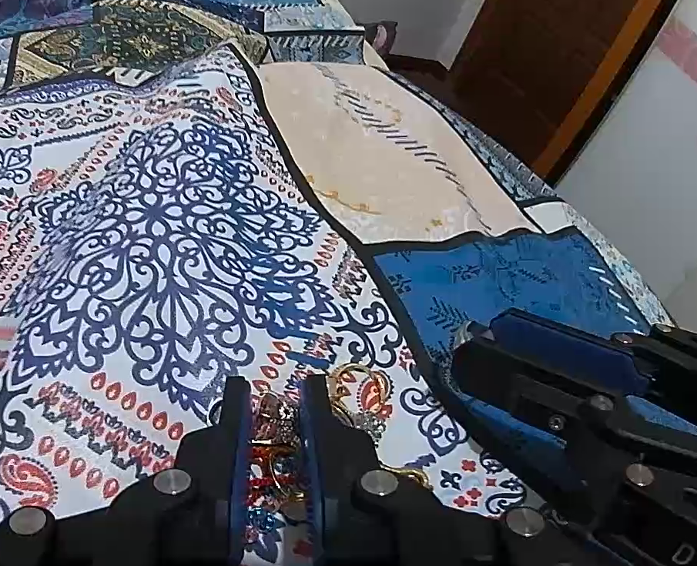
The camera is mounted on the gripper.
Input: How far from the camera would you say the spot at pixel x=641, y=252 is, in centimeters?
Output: Approximately 103.2 centimeters.
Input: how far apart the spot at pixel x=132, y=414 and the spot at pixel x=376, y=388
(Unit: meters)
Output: They're about 0.077 meters apart.
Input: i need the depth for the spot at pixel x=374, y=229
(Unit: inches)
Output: It's about 8.3 inches away.
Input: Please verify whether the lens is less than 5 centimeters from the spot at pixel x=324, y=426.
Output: no
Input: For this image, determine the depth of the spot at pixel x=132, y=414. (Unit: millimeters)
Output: I'd estimate 116 millimeters.
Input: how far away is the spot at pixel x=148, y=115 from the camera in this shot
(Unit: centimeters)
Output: The spot at pixel x=148, y=115 sits about 20.8 centimeters away.
